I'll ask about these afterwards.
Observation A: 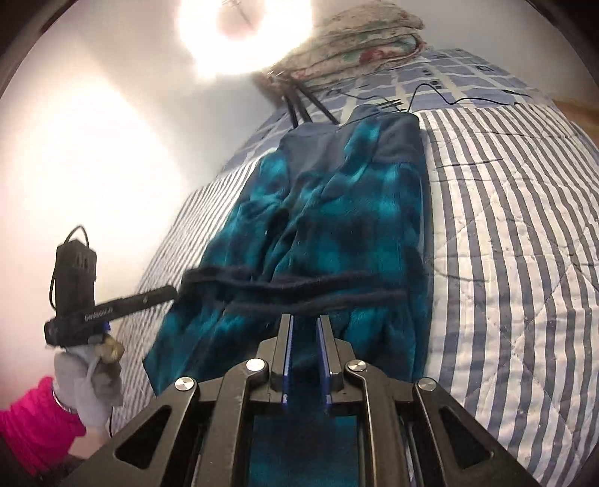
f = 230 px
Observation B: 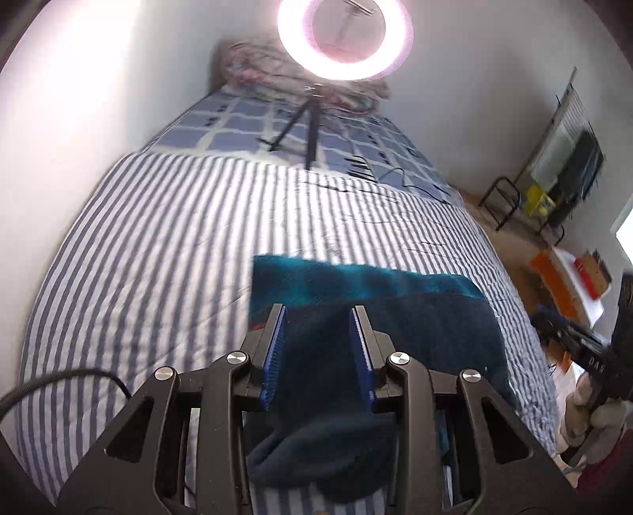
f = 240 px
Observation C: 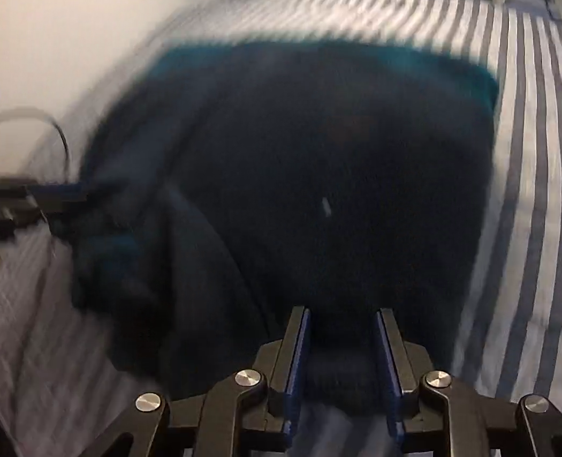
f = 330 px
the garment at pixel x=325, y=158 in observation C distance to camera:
14.0 cm.
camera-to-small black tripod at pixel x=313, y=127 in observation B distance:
49.9 cm.
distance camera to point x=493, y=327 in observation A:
11.9 cm.
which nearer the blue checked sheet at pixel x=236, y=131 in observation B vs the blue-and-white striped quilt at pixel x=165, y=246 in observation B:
The blue-and-white striped quilt.
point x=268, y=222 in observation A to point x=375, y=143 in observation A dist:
16.8 cm.
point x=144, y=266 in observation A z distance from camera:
48.9 cm.
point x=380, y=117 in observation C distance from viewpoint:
13.7 cm.
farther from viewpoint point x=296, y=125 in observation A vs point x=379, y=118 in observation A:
Point x=296, y=125 in observation A.
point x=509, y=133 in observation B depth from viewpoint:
138.4 cm.
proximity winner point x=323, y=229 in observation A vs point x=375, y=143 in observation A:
Point x=323, y=229 in observation A.
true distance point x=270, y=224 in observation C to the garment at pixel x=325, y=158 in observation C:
3.7 cm.
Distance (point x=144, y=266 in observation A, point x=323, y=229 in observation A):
50.6 cm.
